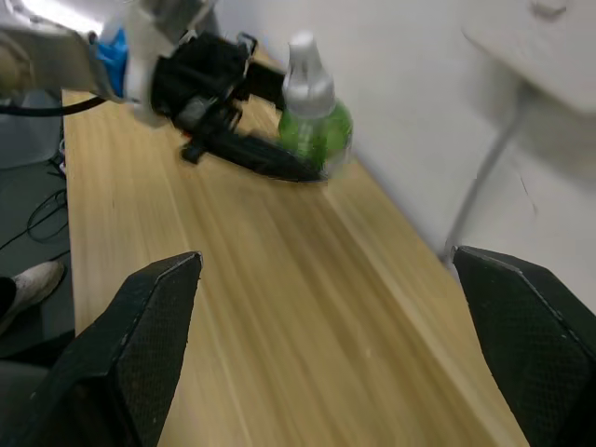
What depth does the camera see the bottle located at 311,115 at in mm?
209 mm
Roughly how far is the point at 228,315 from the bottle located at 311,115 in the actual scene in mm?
190 mm
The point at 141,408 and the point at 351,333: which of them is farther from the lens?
the point at 351,333
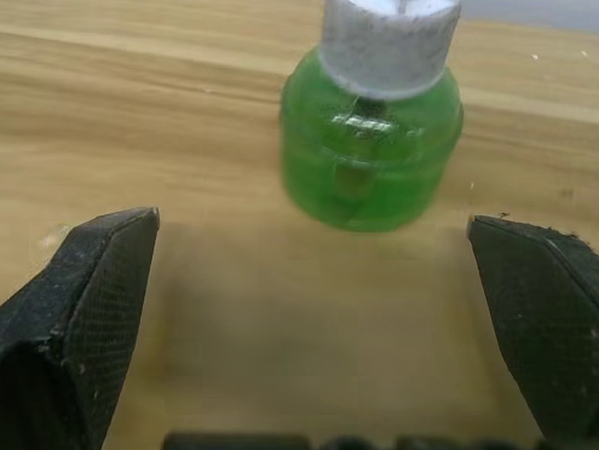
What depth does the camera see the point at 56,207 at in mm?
118 mm
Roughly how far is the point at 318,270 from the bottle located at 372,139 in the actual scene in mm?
34 mm
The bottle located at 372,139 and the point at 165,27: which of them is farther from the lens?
the point at 165,27
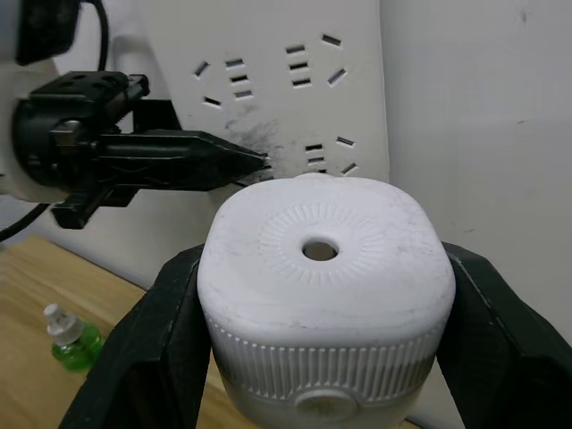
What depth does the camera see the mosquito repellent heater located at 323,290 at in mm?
67 mm
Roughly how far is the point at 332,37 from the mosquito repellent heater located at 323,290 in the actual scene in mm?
115 mm
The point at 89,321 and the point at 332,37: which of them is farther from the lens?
the point at 89,321
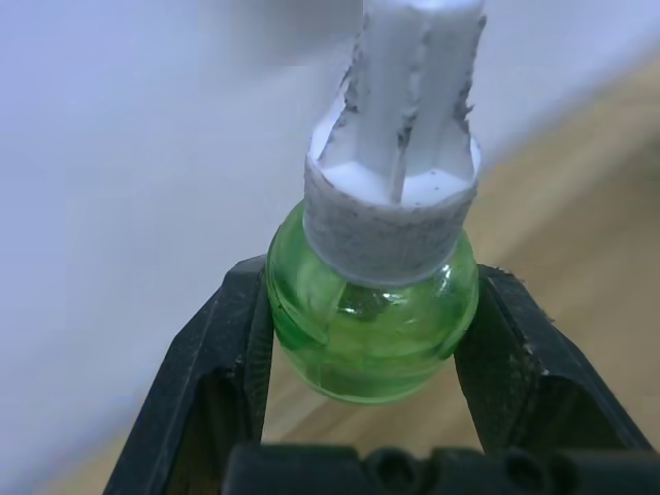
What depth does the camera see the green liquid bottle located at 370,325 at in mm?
68 mm
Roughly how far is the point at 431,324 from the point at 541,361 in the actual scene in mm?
18 mm
